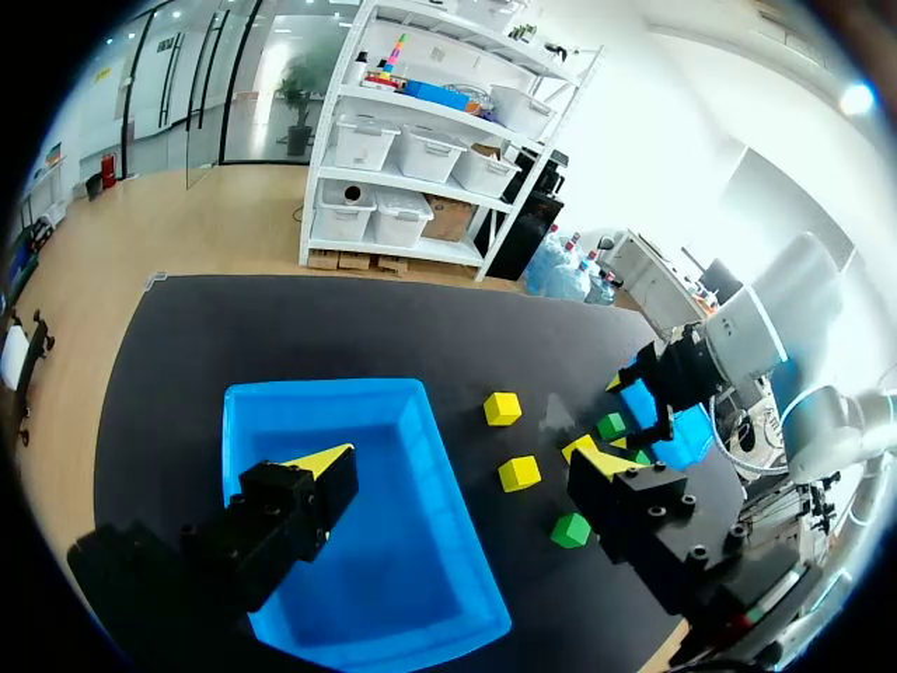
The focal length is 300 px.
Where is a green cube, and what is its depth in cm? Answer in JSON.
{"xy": [571, 532], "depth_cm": 24.5}
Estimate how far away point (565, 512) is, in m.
0.292
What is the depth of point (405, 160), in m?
1.177
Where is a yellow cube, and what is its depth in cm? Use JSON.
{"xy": [502, 405], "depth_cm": 32.7}
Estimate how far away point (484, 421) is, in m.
0.339
